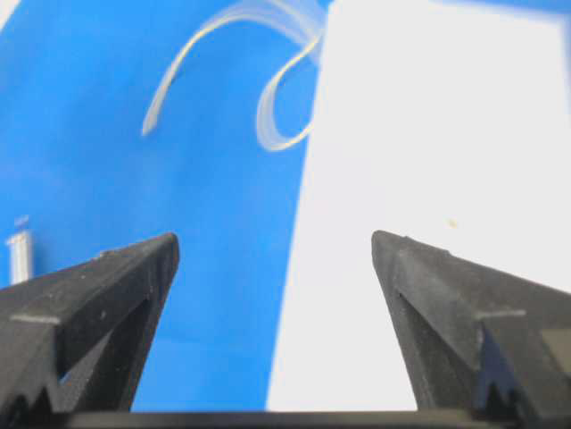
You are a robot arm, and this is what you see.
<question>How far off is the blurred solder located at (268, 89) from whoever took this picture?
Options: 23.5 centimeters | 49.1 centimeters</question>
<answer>49.1 centimeters</answer>
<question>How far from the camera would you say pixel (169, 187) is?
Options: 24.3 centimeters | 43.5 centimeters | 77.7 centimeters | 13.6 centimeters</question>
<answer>43.5 centimeters</answer>
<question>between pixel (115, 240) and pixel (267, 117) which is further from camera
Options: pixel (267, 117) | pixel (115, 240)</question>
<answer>pixel (267, 117)</answer>
